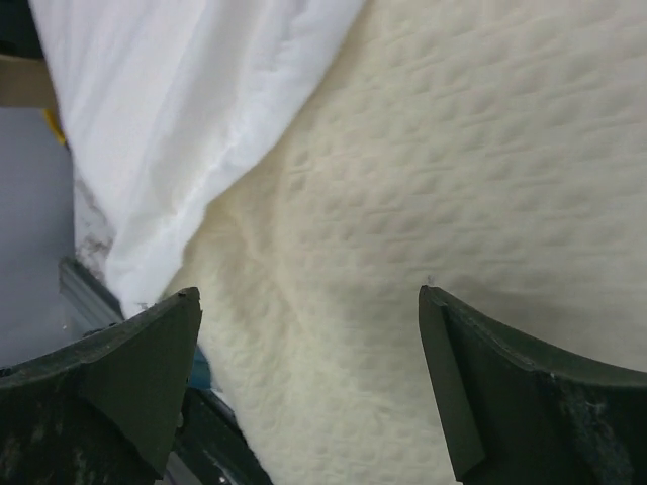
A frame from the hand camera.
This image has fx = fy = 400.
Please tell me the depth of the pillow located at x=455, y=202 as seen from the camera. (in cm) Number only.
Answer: 15.6
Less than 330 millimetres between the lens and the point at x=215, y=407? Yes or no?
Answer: No.
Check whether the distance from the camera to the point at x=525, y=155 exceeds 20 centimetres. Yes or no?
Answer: No.
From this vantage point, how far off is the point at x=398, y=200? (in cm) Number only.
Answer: 17.0
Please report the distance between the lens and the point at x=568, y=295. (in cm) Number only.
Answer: 13.8
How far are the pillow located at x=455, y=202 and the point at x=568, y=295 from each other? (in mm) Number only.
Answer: 52
